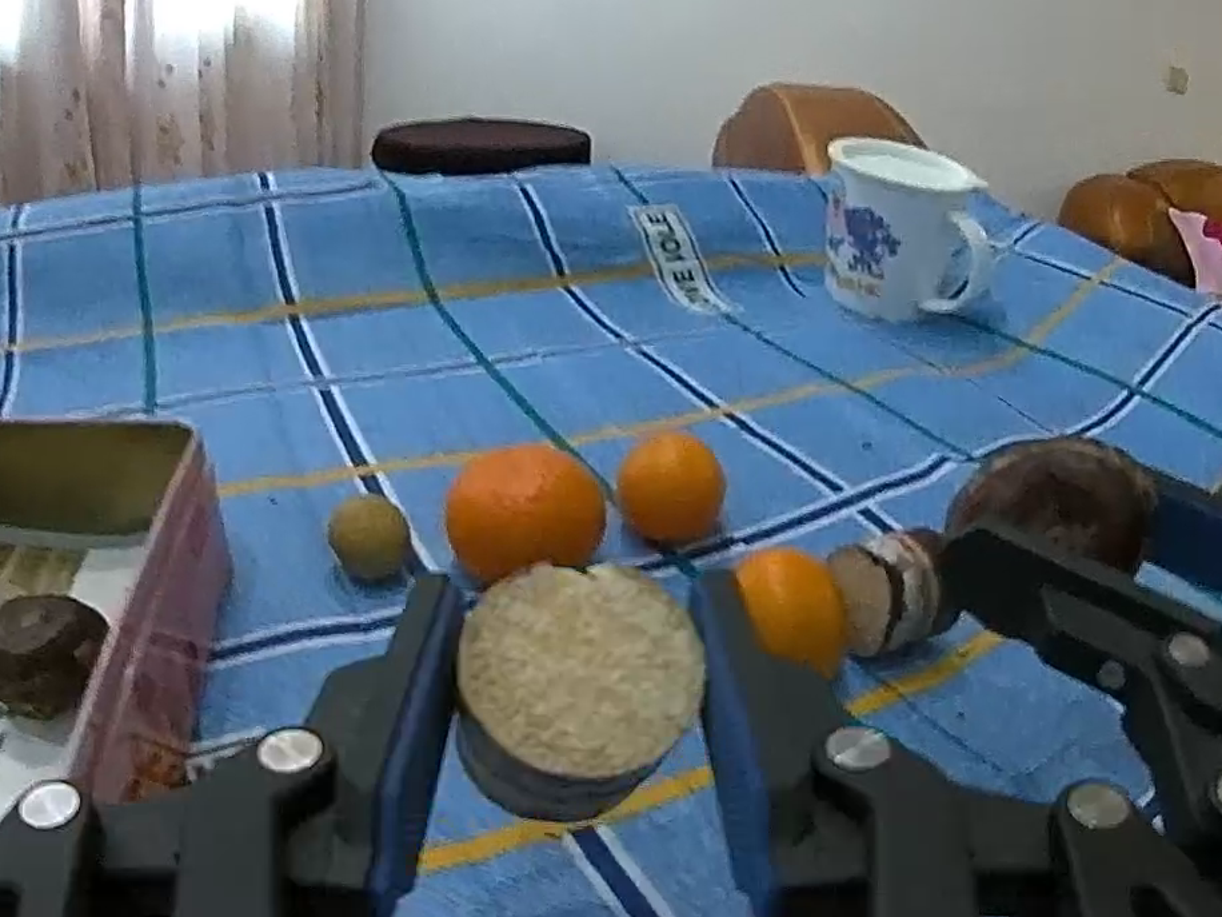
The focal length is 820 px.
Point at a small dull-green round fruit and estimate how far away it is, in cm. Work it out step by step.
Position in the image: (368, 539)
Edge pixels: (358, 494), (382, 586)
Size in the image = √((382 − 358)² + (586 − 494)²) = 95 px
Actual size ≈ 2.8 cm
Depth = focal length × actual size / size in the image = 820 × 2.8 / 95 = 24.2 cm
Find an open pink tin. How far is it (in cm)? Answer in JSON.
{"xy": [186, 546], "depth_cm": 18.8}
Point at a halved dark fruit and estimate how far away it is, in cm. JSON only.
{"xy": [582, 686], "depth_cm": 10.0}
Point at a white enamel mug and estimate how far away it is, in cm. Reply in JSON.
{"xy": [899, 246], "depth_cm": 45.6}
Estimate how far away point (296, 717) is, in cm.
18.3
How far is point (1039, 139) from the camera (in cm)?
233.0
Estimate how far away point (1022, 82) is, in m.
2.262
